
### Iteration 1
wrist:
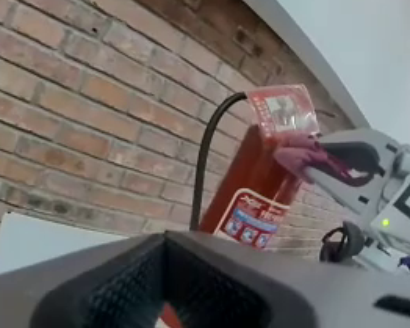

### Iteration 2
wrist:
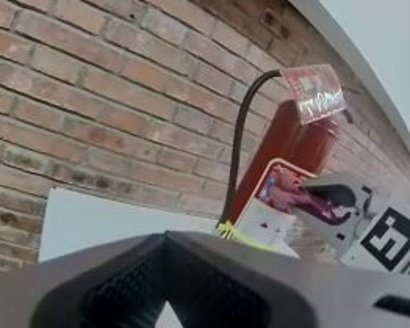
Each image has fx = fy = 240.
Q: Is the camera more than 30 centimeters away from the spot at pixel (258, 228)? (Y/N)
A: Y
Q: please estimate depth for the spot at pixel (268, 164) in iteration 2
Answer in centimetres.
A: 42.8 centimeters
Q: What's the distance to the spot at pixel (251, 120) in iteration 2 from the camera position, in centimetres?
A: 71.5 centimeters
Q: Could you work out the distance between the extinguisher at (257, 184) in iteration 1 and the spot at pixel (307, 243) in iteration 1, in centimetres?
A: 119.7 centimeters
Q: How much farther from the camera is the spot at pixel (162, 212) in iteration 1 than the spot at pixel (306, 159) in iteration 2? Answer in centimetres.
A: 26.5 centimeters
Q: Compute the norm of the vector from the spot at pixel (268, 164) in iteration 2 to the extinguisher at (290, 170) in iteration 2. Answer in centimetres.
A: 4.0 centimeters
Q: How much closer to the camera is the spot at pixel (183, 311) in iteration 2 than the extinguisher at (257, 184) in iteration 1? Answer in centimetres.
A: 27.7 centimeters
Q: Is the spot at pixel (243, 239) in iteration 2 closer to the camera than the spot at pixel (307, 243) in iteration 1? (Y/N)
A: Y
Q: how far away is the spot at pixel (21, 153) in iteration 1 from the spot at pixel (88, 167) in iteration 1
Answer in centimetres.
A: 15.3 centimeters
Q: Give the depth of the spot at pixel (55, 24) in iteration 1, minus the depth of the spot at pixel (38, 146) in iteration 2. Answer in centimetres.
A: -10.9 centimeters
